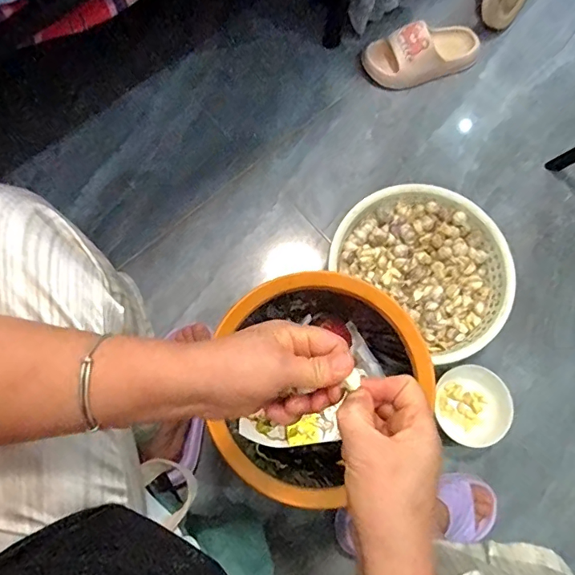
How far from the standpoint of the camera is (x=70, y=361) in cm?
31.9

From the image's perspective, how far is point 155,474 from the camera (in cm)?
52.1

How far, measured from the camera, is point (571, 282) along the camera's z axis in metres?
0.871

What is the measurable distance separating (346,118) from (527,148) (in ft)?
1.169

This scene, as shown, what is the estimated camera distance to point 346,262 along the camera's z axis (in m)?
0.797

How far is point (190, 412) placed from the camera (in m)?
0.342

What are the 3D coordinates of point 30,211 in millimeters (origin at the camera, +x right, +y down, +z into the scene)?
(-209, -62, 392)

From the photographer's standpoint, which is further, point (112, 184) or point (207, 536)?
point (112, 184)

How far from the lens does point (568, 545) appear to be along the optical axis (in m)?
0.752

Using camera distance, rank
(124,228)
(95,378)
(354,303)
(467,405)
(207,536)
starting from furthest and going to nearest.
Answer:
(124,228)
(467,405)
(354,303)
(207,536)
(95,378)

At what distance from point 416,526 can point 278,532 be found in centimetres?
53.6

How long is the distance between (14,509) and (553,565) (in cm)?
51.7

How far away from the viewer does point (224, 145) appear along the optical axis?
92.5 centimetres

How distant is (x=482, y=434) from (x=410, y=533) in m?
0.538

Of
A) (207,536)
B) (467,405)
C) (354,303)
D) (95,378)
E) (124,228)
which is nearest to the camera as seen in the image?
(95,378)

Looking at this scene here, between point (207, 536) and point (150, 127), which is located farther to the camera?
point (150, 127)

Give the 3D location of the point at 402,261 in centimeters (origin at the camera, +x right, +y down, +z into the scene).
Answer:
(19.3, -4.5, 81.3)

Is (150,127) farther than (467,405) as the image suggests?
Yes

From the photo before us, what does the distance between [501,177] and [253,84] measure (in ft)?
1.700

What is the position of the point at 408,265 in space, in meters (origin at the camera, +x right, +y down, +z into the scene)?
(0.204, -0.037, 0.812)

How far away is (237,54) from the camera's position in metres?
0.982

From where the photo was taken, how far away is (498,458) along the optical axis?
791 millimetres

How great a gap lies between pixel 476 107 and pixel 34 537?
0.994 m
